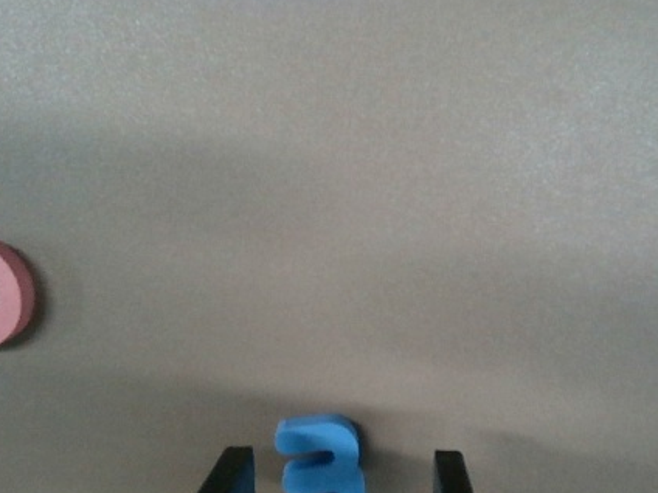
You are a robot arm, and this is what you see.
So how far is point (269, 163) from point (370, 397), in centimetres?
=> 7.5
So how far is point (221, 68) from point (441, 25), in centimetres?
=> 6.1
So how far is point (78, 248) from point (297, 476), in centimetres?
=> 9.2
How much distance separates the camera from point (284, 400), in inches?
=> 7.1
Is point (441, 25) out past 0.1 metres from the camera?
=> yep
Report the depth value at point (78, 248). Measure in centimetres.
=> 17.8
